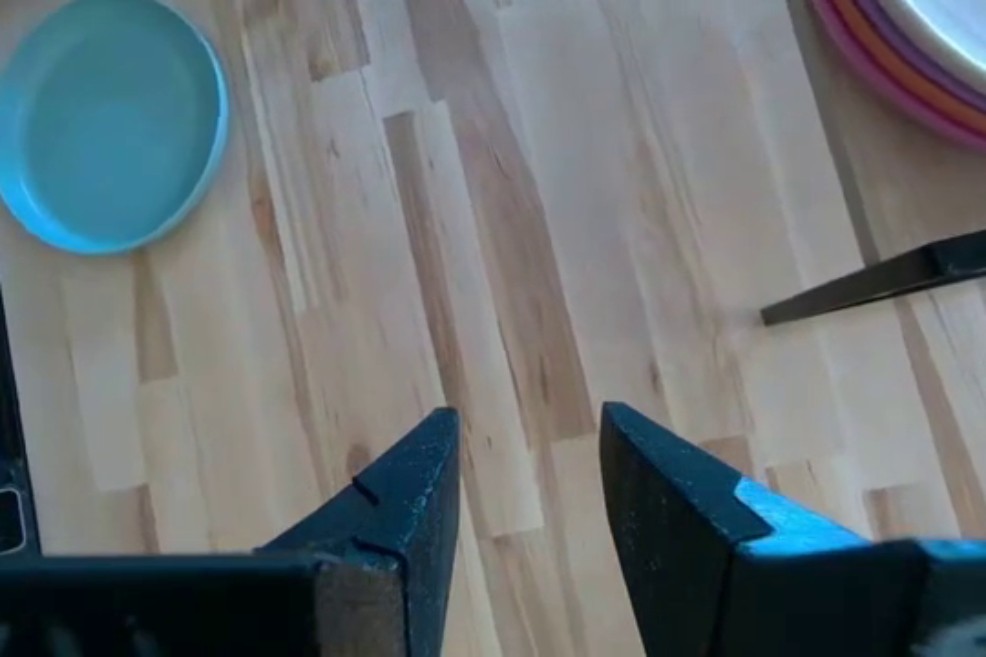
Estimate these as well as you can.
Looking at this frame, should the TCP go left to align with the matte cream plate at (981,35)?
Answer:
Nope.
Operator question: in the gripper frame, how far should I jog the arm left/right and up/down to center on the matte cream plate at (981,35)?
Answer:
133 mm right, 75 mm up.
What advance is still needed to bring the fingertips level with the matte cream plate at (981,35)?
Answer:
91 mm.
